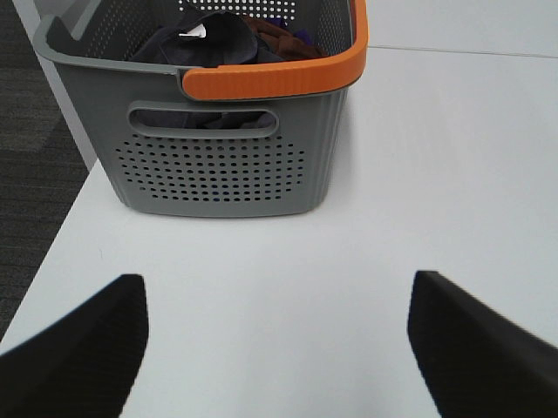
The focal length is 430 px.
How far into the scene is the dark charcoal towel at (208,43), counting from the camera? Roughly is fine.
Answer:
The distance from the camera to the dark charcoal towel at (208,43) is 533 millimeters.
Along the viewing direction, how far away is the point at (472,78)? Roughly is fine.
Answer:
By my estimate, the point at (472,78) is 647 millimeters from the camera.
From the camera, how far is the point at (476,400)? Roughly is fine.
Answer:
The distance from the camera to the point at (476,400) is 87 millimeters.
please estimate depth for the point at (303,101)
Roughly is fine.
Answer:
From the lens, the point at (303,101) is about 338 millimeters away.
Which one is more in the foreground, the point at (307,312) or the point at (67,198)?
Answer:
Of the point at (307,312) and the point at (67,198), the lower depth value goes to the point at (307,312).
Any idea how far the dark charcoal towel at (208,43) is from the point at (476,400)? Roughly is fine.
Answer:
The 3D distance between the dark charcoal towel at (208,43) and the point at (476,400) comes to 514 millimeters.
